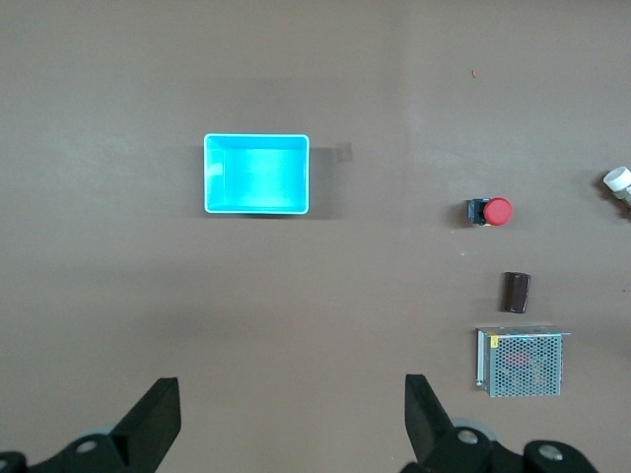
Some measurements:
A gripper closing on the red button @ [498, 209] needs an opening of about 4 centimetres.
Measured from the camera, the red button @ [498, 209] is 53 centimetres away.
